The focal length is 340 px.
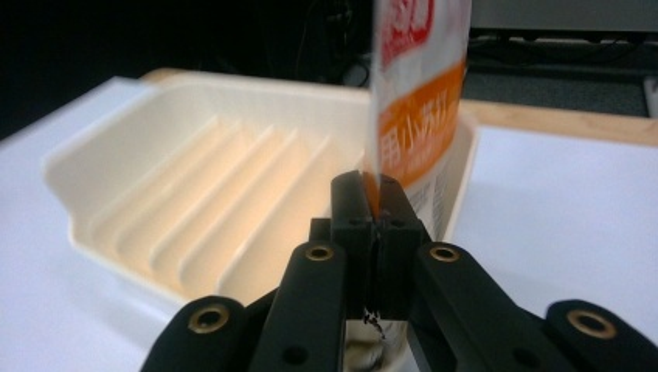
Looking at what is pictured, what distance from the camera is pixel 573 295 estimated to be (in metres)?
0.197

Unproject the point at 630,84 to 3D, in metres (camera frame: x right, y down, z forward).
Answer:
(1.243, -0.416, 1.378)

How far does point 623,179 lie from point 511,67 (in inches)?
62.88

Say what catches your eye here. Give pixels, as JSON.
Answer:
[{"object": "orange-white packet", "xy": [415, 93]}]

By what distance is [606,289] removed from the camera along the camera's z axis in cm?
19.7

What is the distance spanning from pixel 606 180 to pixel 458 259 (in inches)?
10.30

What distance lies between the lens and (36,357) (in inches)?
8.53

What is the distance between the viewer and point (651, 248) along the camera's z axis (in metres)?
0.211

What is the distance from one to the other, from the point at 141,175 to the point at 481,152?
28.1 cm

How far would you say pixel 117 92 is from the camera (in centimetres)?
49.8

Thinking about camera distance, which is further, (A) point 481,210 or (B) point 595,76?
(B) point 595,76

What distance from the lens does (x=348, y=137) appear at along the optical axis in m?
0.229

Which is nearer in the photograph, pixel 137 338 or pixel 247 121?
pixel 137 338

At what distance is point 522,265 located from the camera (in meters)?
0.214

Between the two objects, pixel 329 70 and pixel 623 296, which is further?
pixel 329 70

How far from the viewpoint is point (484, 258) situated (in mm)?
222

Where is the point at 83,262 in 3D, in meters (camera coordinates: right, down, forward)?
(-0.197, 0.062, 0.268)

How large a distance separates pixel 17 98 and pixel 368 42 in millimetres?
1601
